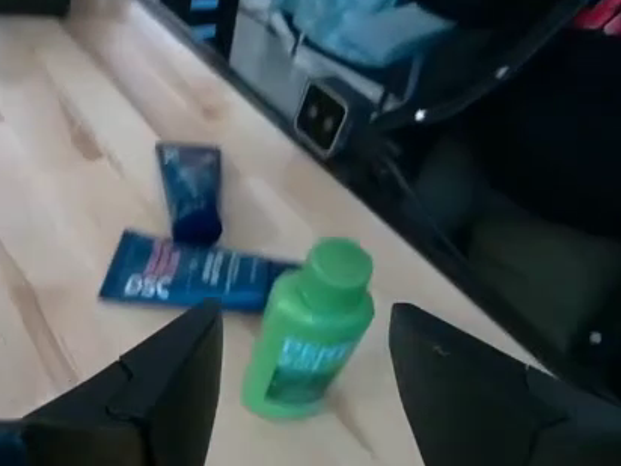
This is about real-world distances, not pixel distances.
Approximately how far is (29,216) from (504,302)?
11.44 inches

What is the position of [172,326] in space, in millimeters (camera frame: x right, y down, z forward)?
(-26, 17, 88)

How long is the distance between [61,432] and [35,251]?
251mm

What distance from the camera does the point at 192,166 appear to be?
1.025ft

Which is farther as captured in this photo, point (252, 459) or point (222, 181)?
point (222, 181)

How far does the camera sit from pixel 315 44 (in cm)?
246.3

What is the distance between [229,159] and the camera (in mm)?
351

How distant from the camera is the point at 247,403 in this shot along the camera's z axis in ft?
0.71

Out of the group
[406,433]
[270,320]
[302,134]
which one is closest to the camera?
[270,320]

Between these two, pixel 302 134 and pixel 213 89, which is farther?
pixel 213 89

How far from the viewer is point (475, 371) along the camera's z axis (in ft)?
0.24

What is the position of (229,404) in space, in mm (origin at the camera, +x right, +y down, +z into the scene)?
(-37, 79, 219)

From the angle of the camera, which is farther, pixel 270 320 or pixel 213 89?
pixel 213 89

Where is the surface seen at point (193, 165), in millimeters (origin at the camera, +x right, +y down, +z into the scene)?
(-77, -44, 315)

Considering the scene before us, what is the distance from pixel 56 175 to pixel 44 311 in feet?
0.35

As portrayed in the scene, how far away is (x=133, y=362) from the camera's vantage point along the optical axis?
0.239 ft

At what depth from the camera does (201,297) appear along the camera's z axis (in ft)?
0.79

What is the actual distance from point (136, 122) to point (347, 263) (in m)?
0.26

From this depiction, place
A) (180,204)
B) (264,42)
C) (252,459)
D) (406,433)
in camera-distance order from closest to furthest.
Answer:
(252,459) → (406,433) → (180,204) → (264,42)

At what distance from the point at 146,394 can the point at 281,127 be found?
0.35 m

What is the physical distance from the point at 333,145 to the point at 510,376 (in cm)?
29.6

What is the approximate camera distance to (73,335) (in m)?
0.22

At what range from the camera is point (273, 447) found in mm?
211
